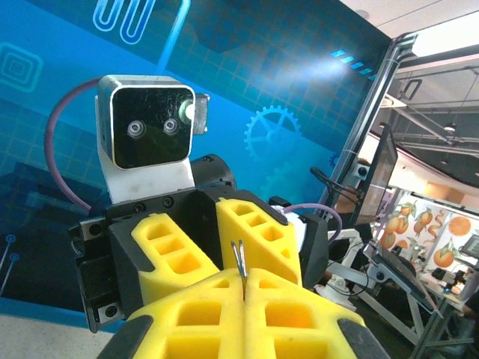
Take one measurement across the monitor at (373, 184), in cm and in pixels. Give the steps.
True size ≈ 21.6 cm
Edge pixels: (360, 223), (391, 134)
Size in the image = √((391 − 360)² + (223 − 134)²) = 94 px
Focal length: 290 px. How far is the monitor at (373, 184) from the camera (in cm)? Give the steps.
Distance from the camera = focal length × true size / size in the image = 290 × 21.6 / 94 = 66.6 cm
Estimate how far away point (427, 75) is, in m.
3.91
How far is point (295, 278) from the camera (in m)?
0.11
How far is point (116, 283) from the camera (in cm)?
14.9
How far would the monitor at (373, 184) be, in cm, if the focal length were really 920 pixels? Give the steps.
Distance from the camera = focal length × true size / size in the image = 920 × 21.6 / 94 = 211.4 cm
